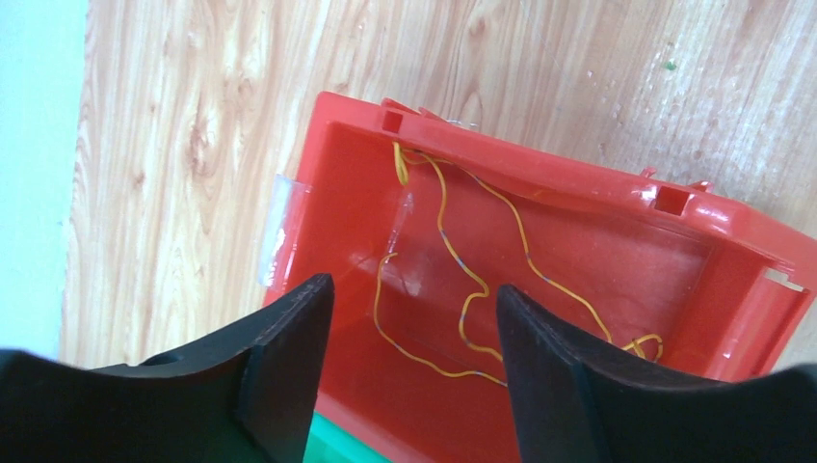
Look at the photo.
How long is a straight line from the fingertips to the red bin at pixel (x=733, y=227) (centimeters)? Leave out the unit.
9.6

